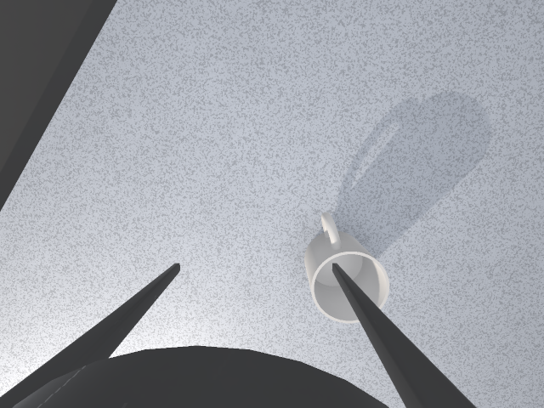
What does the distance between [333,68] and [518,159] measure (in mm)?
257

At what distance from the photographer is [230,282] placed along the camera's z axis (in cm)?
33.8

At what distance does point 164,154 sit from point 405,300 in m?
0.386

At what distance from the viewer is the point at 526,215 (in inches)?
12.03

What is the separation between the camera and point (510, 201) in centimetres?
30.4

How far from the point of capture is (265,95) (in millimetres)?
296

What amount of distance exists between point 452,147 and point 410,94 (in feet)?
0.278

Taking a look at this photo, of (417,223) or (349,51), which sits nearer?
(349,51)

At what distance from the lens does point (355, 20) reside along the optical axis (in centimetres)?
27.9

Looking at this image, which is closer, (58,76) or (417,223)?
(417,223)

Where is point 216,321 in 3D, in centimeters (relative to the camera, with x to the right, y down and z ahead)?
(-8.2, 17.4, 34.9)

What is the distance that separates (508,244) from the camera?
1.025ft

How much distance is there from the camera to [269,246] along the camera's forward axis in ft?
1.074

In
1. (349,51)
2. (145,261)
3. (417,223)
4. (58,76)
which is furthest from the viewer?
(58,76)

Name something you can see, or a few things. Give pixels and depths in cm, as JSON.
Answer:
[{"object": "mug", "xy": [352, 265], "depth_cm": 32.2}]

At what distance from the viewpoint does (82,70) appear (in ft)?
0.988

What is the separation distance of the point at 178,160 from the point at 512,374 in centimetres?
56.2

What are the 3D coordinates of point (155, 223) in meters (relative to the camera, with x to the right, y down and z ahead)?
(-0.163, 0.027, 0.329)
